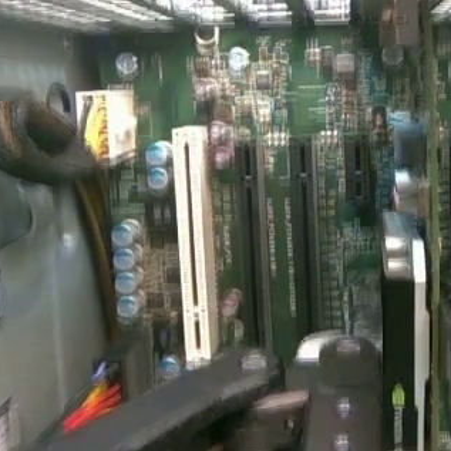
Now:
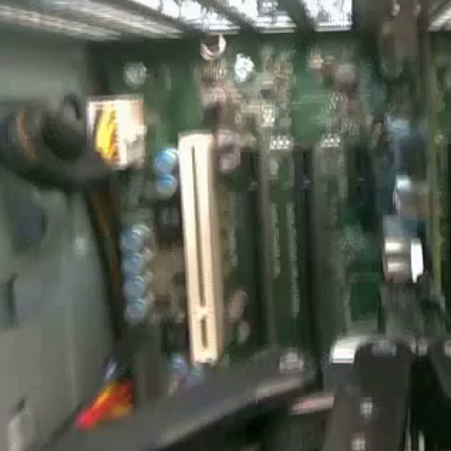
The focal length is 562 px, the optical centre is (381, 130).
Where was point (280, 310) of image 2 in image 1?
[277, 309]
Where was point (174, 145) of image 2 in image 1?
[167, 139]
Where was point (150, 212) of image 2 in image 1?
[141, 208]
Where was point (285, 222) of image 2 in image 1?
[281, 218]
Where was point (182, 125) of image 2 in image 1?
[175, 119]
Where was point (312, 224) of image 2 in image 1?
[309, 220]
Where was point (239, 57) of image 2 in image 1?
[234, 47]
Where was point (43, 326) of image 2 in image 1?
[28, 326]
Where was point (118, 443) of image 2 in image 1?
on the gripper
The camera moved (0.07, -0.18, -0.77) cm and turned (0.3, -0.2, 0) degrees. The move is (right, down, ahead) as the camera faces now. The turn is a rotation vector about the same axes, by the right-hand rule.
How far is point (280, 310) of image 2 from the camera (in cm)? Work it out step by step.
Same point in image 1: (277, 309)
Lens distortion: small
With the camera's turn undone = (277, 309) rotated by (-0.3, 0.2, 0) degrees = (279, 312)
Shift in y = 312 - 310 = 2 px, too small to triangulate
Depth by eye ≈ 23.7 cm
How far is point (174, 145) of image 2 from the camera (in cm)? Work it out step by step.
Same point in image 1: (167, 139)
Lens distortion: small
With the camera's turn undone = (167, 139) rotated by (-0.3, 0.2, 0) degrees = (169, 142)
Shift in x = 169 - 174 = -5 px, too small to triangulate
Depth by eye ≈ 22.9 cm
